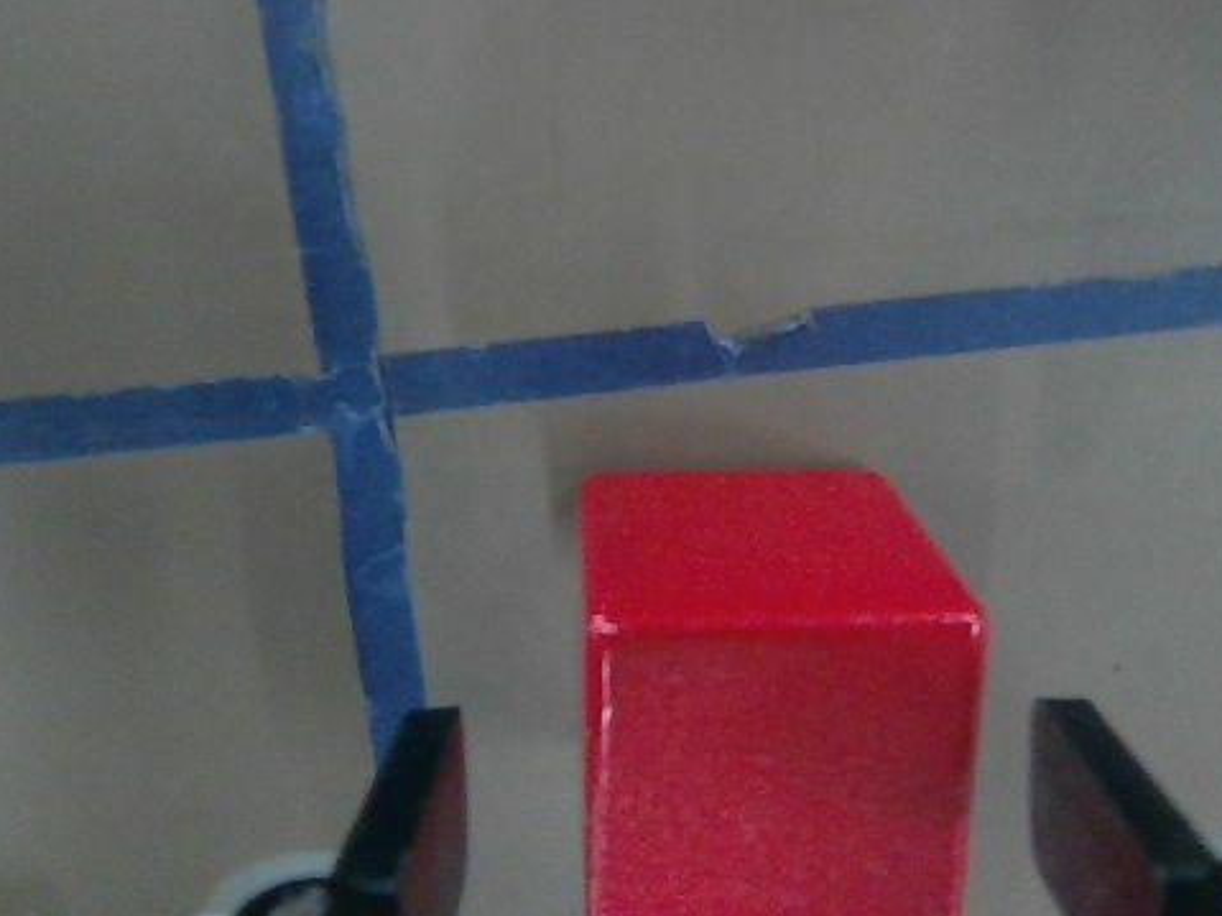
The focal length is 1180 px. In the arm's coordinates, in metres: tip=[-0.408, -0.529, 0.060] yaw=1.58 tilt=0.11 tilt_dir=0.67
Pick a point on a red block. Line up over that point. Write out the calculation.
Red block: at (787, 641)
Spot straight below the gripper: (731, 715)
Offset right in the picture: about 0.008 m
Offset up in the picture: about 0.011 m
Picture right, in the arm's axes = (cos(yaw), sin(yaw)) = (cos(1.58), sin(1.58)) = (-0.009, 1.000)
Picture up, in the arm's axes = (-sin(yaw), cos(yaw)) = (-1.000, -0.009)
Move = offset right * picture right + offset up * picture up = 0.008 * (-0.009, 1.000) + 0.011 * (-1.000, -0.009) = (-0.011, 0.008) m
Target = tip + move = (-0.408, -0.529) + (-0.011, 0.008) = (-0.419, -0.521) m
Length of the move = sqrt((-0.011)^2 + 0.008^2) = 0.014 m
Lined up to begin with (within 0.02 m)? 0.014 < 0.02, so yes
